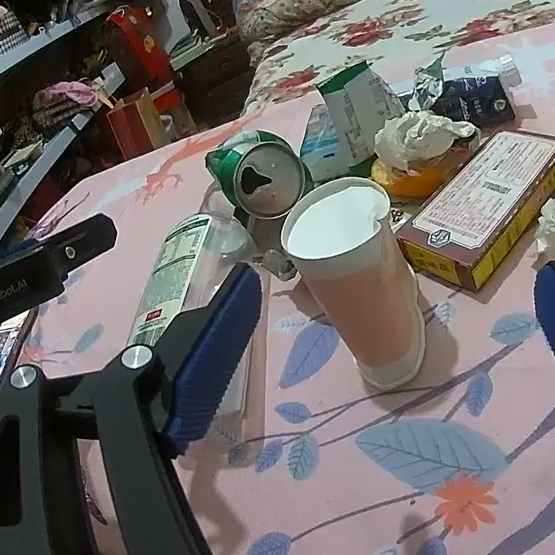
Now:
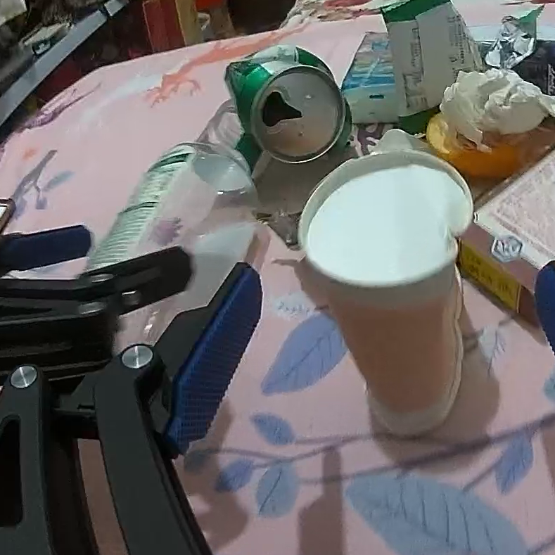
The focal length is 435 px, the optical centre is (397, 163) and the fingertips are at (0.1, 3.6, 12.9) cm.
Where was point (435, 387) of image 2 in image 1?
[401, 343]
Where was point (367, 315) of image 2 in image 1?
[329, 285]
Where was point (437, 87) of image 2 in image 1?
[371, 137]
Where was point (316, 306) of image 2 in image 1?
[311, 317]
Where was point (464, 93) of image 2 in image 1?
[388, 135]
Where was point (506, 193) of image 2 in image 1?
[435, 202]
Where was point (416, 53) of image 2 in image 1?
[351, 115]
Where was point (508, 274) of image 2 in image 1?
[444, 257]
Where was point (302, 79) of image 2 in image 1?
[267, 153]
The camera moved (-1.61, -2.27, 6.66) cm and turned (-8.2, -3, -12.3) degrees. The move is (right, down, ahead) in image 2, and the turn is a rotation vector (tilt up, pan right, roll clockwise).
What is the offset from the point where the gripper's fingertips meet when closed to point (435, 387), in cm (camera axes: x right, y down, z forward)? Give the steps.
Match in image 1: (401, 343)
Lens distortion: too large to triangulate
Depth ≈ 13.2 cm
Right of the camera ≈ 1.3 cm
Down from the camera ≈ 7.6 cm
From the fingertips = (right, down, depth) - fingertips = (1.3, 7.6, 13.2) - (0.1, 3.6, 12.9) = (1.2, 4.0, 0.3) cm
Between the fingers? no
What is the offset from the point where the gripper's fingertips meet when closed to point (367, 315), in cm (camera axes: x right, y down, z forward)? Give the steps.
Match in image 1: (329, 285)
Lens distortion: small
With the camera's turn undone = (329, 285) rotated by (8.2, 3, 12.3) degrees = (337, 206)
Shift in y = 206 - 315 = -109 px
Pixels from centre = 206 - 163 = 43 px
Depth = (focal length · move down - pixels from centre · move ahead) / shift = (435 · (-2.27) - 43 · 6.66) / (-109) = (-987.45 - 286.38) / (-109) = -1273.83 / (-109) = 11.7 cm
Right of the camera ≈ -0.9 cm
Down from the camera ≈ 4.3 cm
From the fingertips = (right, down, depth) - fingertips = (-0.9, 4.3, 11.7) - (0.1, 3.6, 12.9) = (-1.0, 0.7, -1.2) cm
Between the fingers? yes
